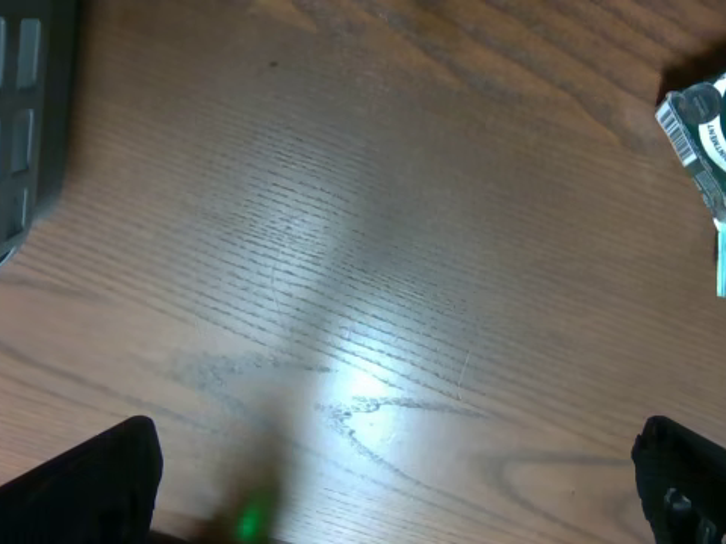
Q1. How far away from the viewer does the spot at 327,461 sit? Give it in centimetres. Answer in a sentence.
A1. The z-distance from the camera to the spot at 327,461 is 33.9 centimetres.

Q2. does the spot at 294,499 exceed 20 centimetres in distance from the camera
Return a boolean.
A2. true

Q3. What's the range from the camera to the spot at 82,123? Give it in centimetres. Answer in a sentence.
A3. The estimated depth of the spot at 82,123 from the camera is 26.5 centimetres.

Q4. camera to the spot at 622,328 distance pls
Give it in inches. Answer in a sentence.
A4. From the lens, the spot at 622,328 is about 11.1 inches away.

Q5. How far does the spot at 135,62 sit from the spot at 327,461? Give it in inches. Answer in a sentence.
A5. The 3D distance between the spot at 327,461 and the spot at 135,62 comes to 10.5 inches.

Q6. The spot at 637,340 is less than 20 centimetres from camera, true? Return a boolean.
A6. false

